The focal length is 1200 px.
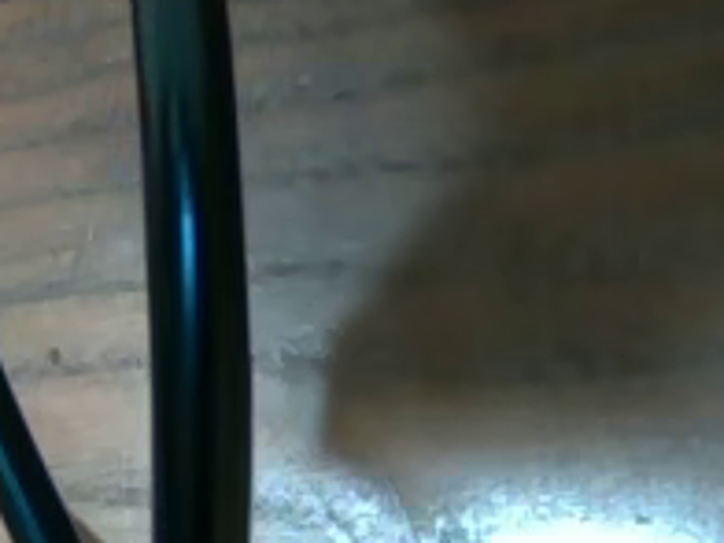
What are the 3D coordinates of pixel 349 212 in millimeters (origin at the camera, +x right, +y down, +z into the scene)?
(-2, -5, 110)

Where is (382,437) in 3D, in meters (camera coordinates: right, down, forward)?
(0.002, 0.016, 0.116)

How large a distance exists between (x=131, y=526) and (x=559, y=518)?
4.4 centimetres

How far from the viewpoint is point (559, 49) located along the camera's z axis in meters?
0.103

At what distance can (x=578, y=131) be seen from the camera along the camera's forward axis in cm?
10.4

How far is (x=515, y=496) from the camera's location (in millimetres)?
114

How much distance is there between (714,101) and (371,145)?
0.091 feet

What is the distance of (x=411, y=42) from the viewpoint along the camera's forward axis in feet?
0.346

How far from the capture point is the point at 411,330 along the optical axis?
11.2 cm

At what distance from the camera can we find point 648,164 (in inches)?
4.09

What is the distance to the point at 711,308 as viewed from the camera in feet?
0.347

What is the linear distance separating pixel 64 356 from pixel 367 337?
32 mm

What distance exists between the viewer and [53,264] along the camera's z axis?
119 mm

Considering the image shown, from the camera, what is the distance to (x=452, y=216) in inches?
4.27

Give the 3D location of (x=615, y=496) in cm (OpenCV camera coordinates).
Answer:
(2.2, 2.0, 11.2)
